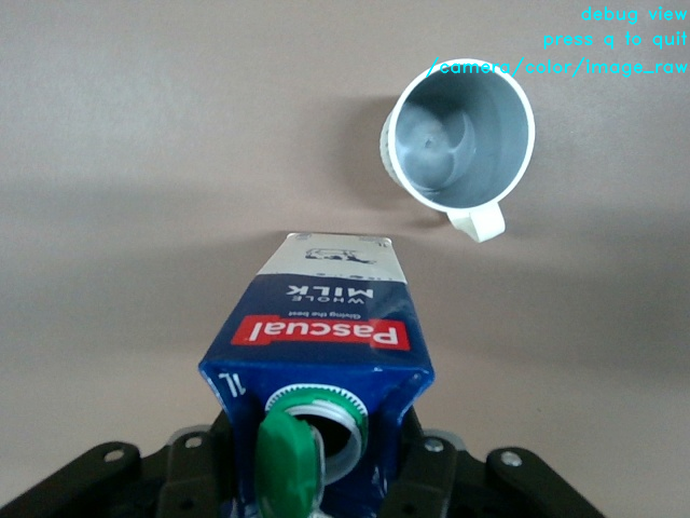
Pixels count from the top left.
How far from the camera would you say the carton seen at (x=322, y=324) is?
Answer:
That's 14.8cm.
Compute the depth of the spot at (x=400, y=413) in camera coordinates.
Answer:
It's about 12.5cm away.
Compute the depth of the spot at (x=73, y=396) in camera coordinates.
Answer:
About 37.6cm from the camera.
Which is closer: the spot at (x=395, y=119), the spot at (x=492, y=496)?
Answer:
The spot at (x=492, y=496) is closer to the camera.
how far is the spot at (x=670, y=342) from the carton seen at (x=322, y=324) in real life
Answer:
The distance is about 36.6cm.
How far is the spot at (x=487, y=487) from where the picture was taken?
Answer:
It's 10.4cm away.
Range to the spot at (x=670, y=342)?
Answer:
I'd say 36.4cm.
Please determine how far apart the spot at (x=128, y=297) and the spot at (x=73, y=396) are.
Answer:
Just about 11.4cm.
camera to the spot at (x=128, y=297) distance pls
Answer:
About 35.3cm.
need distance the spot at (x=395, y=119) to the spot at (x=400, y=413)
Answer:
Around 16.0cm, point to point.
